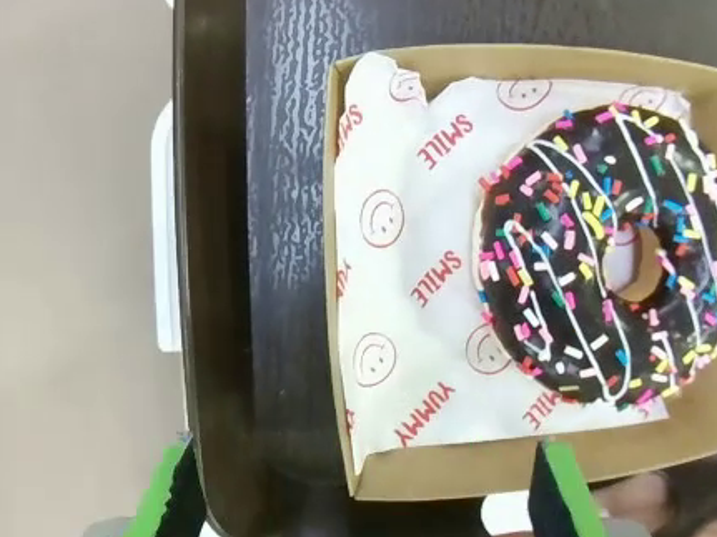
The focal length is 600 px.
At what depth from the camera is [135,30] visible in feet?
1.261

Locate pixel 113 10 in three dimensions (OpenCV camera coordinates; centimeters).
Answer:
(-17.3, -18.7, 38.1)

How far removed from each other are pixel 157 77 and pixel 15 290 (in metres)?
0.193

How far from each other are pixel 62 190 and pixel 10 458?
9.01 inches

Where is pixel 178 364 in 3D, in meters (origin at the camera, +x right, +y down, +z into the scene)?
(-0.130, 0.070, 0.420)

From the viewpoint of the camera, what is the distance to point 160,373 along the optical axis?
42.0 centimetres

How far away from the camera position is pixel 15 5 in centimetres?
37.5

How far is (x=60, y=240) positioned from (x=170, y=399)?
0.471ft

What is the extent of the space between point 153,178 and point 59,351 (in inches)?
6.12

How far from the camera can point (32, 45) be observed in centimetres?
38.1

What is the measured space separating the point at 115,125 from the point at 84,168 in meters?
0.039

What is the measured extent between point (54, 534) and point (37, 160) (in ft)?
1.029

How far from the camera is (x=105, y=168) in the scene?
0.397 m

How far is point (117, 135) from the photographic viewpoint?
394 millimetres

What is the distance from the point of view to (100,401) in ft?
1.383

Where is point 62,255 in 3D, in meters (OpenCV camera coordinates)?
(-0.216, -0.011, 0.405)

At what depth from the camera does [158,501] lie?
4.23 inches

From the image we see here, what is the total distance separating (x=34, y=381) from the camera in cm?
41.7
